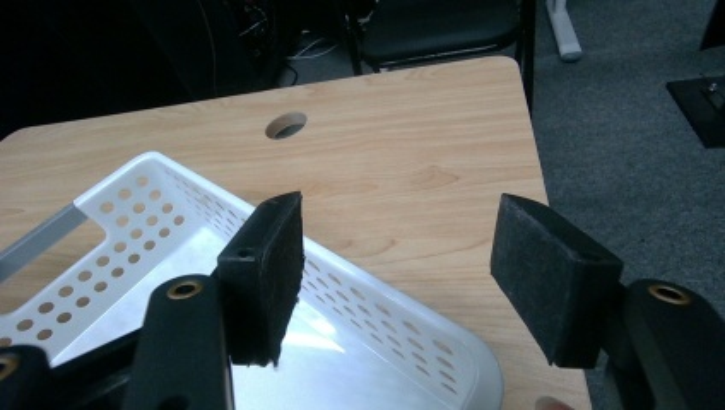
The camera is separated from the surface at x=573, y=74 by 133.2 cm.
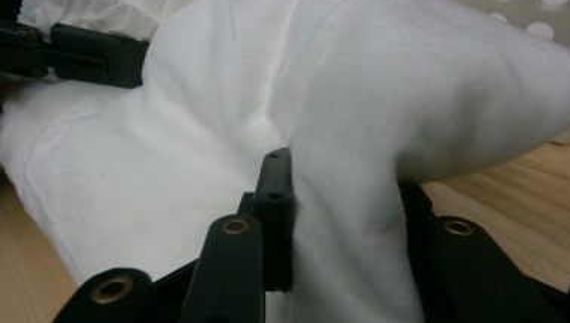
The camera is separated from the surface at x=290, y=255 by 8.0 cm.
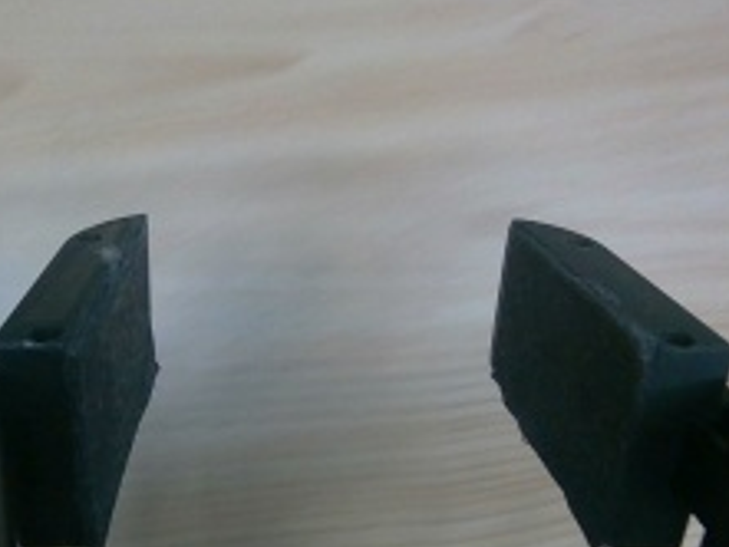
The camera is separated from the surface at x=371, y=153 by 17.6 cm.
